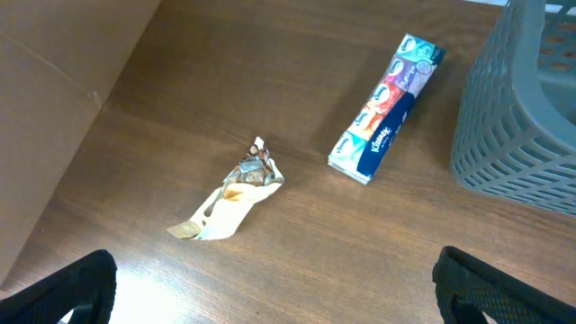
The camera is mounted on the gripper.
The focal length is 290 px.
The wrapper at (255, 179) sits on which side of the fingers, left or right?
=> left
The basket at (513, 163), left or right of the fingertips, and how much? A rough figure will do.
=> 0.23m right
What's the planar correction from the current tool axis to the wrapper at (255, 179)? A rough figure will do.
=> 0.05m left and 0.15m down
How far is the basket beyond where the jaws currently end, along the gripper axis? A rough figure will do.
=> approx. 0.19m
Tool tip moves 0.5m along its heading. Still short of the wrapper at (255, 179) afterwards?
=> nope
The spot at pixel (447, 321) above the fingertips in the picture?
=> nope
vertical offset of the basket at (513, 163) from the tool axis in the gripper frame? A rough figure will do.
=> 0.06m down
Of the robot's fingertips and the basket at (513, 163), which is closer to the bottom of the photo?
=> the robot's fingertips
